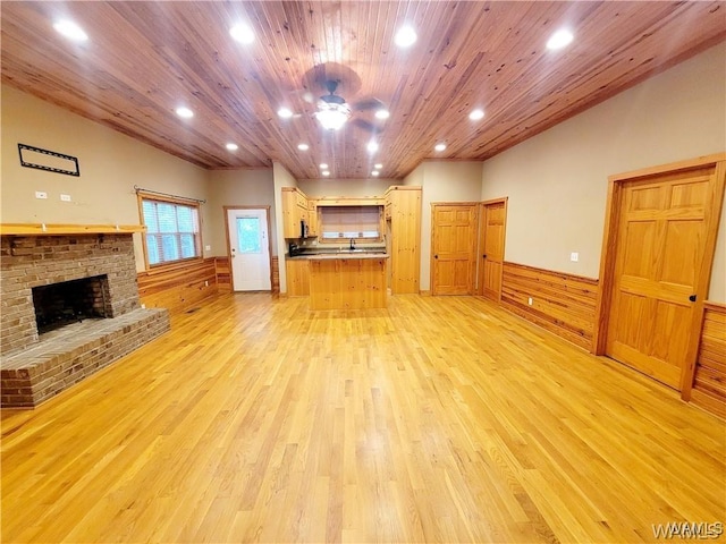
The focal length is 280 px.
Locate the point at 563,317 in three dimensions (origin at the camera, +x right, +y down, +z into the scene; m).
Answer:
(2.71, 0.62, 3.78)

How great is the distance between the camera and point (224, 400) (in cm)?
249

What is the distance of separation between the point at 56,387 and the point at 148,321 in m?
1.27

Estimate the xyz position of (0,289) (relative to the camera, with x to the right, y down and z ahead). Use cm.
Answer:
(-324, 16, 249)

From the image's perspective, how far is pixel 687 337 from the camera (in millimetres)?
2469

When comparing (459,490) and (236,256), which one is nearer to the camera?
(459,490)

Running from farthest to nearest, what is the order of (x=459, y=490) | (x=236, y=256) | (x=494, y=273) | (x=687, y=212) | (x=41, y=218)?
(x=236, y=256)
(x=494, y=273)
(x=41, y=218)
(x=687, y=212)
(x=459, y=490)

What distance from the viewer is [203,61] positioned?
2314 mm

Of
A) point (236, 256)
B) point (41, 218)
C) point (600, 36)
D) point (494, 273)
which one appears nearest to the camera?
point (600, 36)

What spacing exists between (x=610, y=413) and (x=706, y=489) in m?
0.68

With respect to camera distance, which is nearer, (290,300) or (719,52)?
(719,52)

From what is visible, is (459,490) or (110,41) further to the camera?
(110,41)

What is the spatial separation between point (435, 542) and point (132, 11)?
3.52 m

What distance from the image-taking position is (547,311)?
408cm

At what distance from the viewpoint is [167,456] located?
1876 millimetres

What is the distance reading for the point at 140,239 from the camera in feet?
14.6

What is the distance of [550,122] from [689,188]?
1.92 metres

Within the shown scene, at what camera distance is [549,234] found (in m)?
4.04

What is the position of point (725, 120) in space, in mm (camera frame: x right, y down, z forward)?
(2772, -1158, 2135)

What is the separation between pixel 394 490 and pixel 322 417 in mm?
819

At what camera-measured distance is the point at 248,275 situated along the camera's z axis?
6836 mm

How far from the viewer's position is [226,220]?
21.6 ft

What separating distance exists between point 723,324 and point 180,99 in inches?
211
